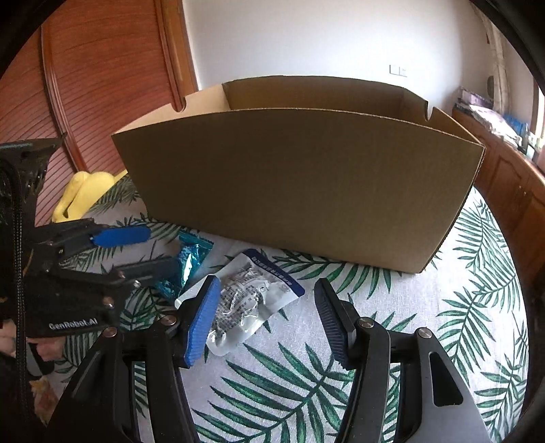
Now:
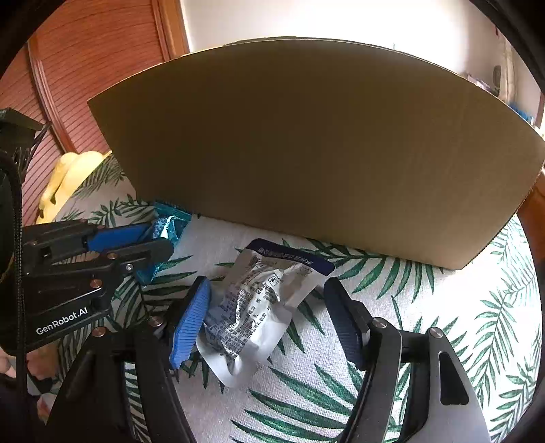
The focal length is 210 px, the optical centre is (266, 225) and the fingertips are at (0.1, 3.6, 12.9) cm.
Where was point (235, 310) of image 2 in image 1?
[231, 301]
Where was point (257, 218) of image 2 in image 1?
[243, 233]
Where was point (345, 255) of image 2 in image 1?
[309, 261]
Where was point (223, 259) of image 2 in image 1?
[216, 263]
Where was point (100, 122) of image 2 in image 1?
[123, 154]
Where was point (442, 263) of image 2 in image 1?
[398, 267]
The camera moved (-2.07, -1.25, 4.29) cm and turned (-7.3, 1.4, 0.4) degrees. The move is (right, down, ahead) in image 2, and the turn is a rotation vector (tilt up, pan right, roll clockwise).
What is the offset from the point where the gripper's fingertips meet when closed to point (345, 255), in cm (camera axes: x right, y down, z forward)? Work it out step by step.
Same point in image 1: (309, 261)
Lens distortion: small
With the camera's turn undone = (309, 261) rotated by (7.3, -1.4, -0.4) degrees = (303, 234)
Parallax in x = 303 - 345 = -42 px
Pixels from centre = 303 - 266 = 37 px
Depth = (focal length × move right - pixels from centre × move ahead) / parallax = (210 × (-2.07) - 37 × 4.29) / (-42) = (-434.7 - 158.73) / (-42) = -593.43 / (-42) = 14.1 cm
Right of the camera ≈ 5.6 cm
Down from the camera ≈ 2.1 cm
Offset = (right, down, depth) - fingertips = (5.6, 2.1, 14.1) - (0.1, 3.6, 12.9) = (5.5, -1.5, 1.2) cm
Between the fingers? no
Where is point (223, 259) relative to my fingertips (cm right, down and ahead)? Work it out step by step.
Same point in image 1: (216, 263)
Lens distortion: small
With the camera's turn undone = (216, 263) rotated by (7.3, -1.4, -0.4) degrees = (211, 236)
Parallax in y = 236 - 259 = -23 px
Pixels from centre = 236 - 225 = 11 px
Depth = (focal length × move down - pixels from centre × move ahead) / parallax = (210 × (-1.25) - 11 × 4.29) / (-23) = (-262.5 - 47.19) / (-23) = -309.69 / (-23) = 13.5 cm
Right of the camera = (x - centre x) × depth / focal length = (223 - 266) × 13.5 / 210 = -2.8 cm
Down from the camera = (y - centre y) × depth / focal length = (259 - 225) × 13.5 / 210 = 2.2 cm
Offset = (right, down, depth) - fingertips = (-2.8, 2.2, 13.5) - (0.1, 3.6, 12.9) = (-2.9, -1.4, 0.6) cm
Between the fingers? maybe
